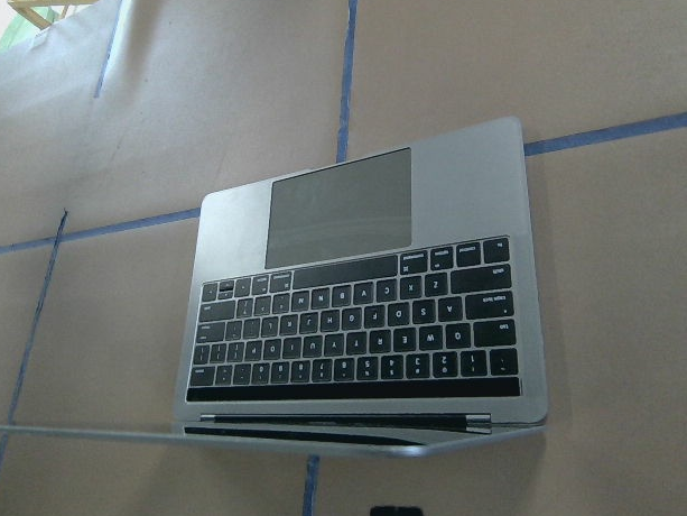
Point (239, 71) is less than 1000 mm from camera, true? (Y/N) Y
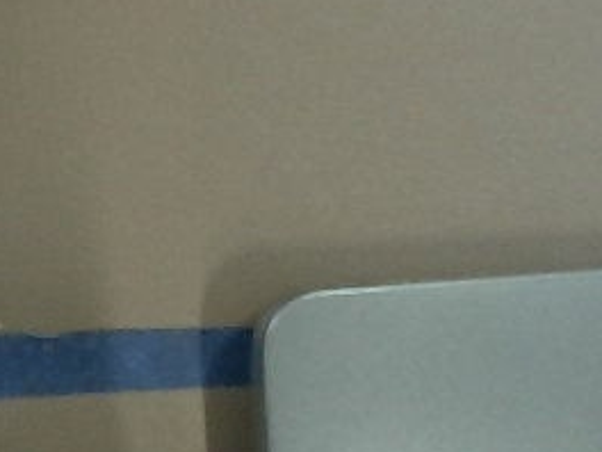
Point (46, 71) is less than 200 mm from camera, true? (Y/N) Y
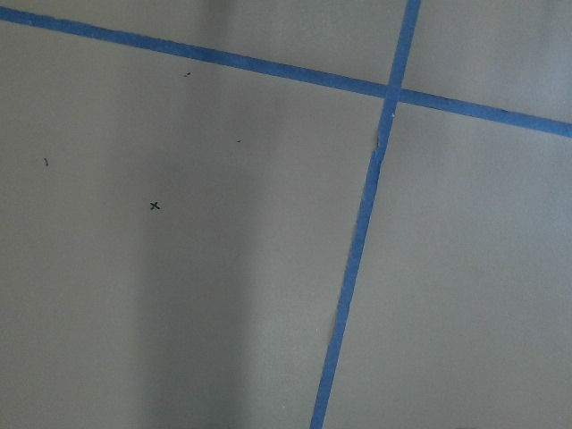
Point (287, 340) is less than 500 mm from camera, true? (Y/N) Y
